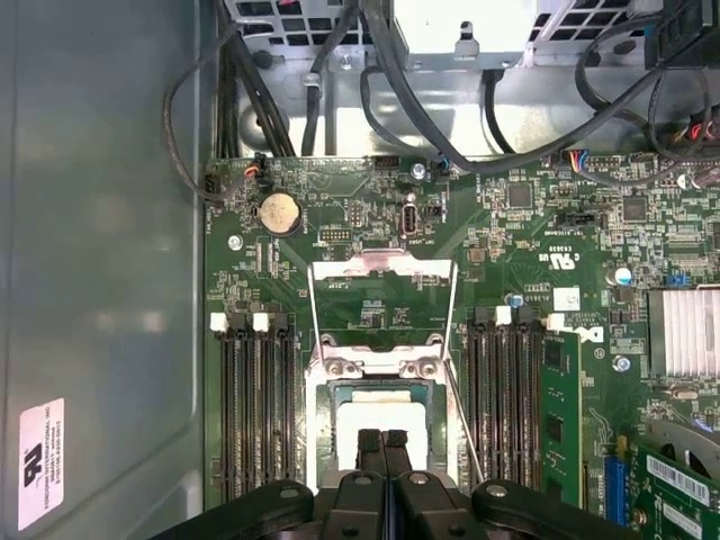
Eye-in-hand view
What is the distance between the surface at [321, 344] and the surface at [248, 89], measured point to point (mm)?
143 mm

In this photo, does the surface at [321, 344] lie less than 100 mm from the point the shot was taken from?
no

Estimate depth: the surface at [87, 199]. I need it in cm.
13.2 cm

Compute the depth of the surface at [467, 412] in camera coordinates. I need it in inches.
8.8 in

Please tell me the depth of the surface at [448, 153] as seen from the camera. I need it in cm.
19.9 cm

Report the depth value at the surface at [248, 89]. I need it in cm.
24.1 cm

